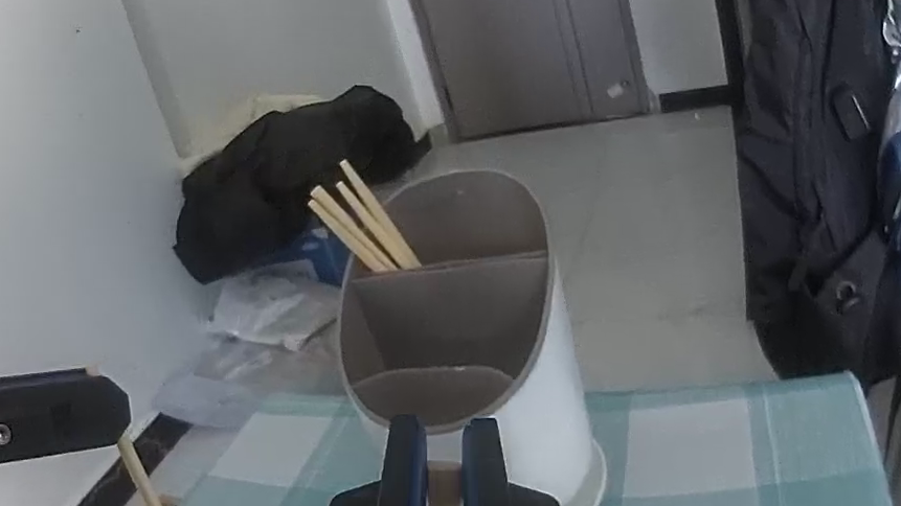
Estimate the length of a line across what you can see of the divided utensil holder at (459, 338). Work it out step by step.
True size ~ 10.6 cm
Opposite edges: (348, 391), (571, 337)
Size in the image = sqrt((571 - 348)**2 + (391 - 337)**2) = 229 px
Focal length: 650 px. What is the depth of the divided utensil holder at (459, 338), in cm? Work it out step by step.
Depth = focal length * true size / size in the image = 650 * 10.6 / 229 = 30.1 cm
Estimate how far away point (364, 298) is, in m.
0.329
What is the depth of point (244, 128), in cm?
124.9
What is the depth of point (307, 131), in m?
1.229
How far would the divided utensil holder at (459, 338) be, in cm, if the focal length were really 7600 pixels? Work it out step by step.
Depth = focal length * true size / size in the image = 7600 * 10.6 / 229 = 351.8 cm
